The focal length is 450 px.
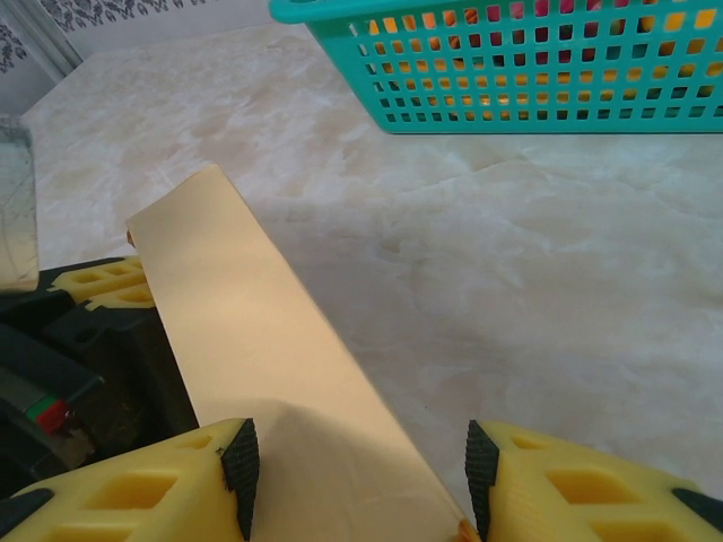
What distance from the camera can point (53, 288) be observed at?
0.471 feet

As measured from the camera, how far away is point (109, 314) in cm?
13.1

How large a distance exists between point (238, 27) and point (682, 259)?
53.5cm

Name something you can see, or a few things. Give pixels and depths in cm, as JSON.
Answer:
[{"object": "long tan panel", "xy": [237, 329], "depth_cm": 11.6}]

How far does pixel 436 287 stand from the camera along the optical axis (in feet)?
0.751

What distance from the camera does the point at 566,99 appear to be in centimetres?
24.3

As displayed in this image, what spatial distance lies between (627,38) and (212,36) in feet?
1.651

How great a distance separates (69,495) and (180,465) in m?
0.015

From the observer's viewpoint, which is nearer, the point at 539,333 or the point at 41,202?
the point at 539,333

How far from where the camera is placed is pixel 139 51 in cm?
59.7

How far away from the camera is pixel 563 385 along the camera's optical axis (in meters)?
0.182

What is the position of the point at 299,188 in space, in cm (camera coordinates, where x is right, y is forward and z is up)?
(-4.3, 31.2, 6.2)

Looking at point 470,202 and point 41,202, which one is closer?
point 470,202

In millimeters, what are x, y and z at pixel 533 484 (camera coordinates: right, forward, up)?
(25, 64, -31)

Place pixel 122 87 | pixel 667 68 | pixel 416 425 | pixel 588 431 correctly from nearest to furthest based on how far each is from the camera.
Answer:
pixel 588 431, pixel 416 425, pixel 667 68, pixel 122 87

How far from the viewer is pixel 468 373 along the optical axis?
7.74 inches

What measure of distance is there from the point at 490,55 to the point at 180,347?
207 mm

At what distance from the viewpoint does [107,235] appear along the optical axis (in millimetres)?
345
